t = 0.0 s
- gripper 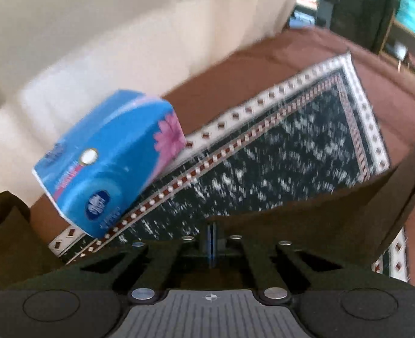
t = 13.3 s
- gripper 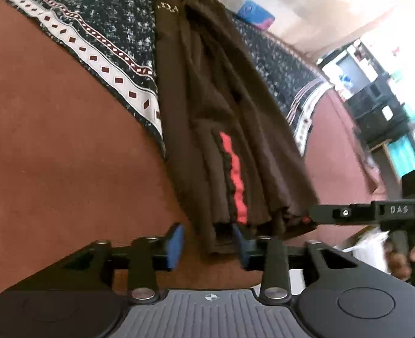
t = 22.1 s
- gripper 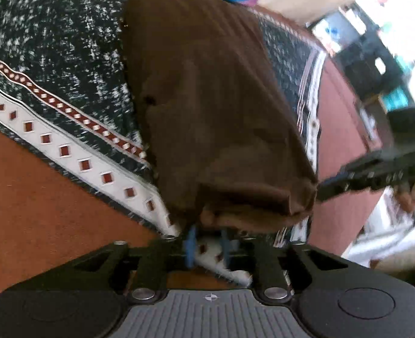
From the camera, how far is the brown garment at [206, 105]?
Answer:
About 17.8 centimetres
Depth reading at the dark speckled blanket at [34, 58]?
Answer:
About 15.4 centimetres
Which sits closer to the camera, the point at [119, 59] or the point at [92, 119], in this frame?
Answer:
The point at [92, 119]
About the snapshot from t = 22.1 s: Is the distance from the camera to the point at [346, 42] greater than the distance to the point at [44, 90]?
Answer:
Yes
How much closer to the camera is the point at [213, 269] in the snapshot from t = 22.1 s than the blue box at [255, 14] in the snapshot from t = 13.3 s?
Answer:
31.4 centimetres
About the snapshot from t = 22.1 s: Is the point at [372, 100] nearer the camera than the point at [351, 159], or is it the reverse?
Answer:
The point at [351, 159]
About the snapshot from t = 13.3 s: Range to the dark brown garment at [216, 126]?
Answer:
About 22.3 centimetres
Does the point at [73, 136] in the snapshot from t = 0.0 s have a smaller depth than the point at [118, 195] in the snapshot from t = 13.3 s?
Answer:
No
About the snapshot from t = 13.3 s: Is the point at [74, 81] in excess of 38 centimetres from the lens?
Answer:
No
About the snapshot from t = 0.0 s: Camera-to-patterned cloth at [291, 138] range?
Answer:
About 24.3 centimetres
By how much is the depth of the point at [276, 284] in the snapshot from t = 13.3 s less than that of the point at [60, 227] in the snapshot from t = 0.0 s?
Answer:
14.1 centimetres
